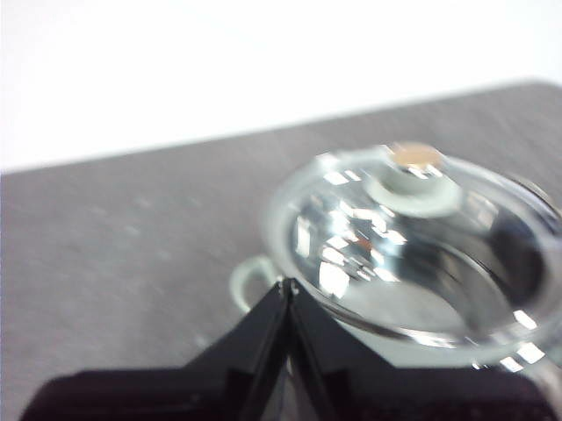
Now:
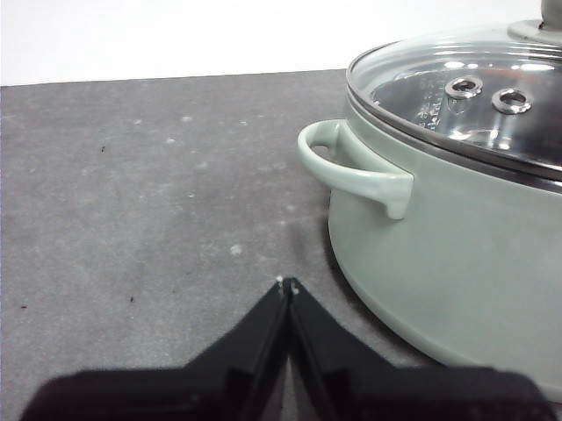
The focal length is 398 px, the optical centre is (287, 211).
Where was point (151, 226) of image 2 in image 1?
[126, 327]
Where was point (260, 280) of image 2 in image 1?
hidden
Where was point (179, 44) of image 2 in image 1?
[129, 124]
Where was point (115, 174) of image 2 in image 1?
[88, 275]
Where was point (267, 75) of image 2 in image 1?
[213, 143]
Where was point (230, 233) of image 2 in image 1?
[192, 325]
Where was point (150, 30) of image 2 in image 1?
[101, 116]
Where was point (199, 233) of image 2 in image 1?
[167, 328]
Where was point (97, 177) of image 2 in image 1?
[72, 280]
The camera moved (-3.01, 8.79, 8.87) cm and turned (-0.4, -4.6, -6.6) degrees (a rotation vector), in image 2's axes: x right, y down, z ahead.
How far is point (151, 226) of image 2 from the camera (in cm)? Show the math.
Same point in image 1: (126, 327)
Lens distortion: small
With the camera's turn undone = (126, 327) rotated by (0.4, 4.6, 6.6) degrees = (151, 304)
Parallax in y = 304 − 226 = 78 px
Pixels from centre = 304 − 211 = 93 px
Depth = (focal length × move down − pixels from centre × move ahead) ÷ parallax = (398 × 8.79 − 93 × 8.87) ÷ 78 = (3498.42 − 824.91) ÷ 78 = 2673.51 ÷ 78 = 34.3 cm
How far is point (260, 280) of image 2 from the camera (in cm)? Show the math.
Same point in image 1: hidden, so can't triangulate
Depth by eye ≈ 29.6 cm
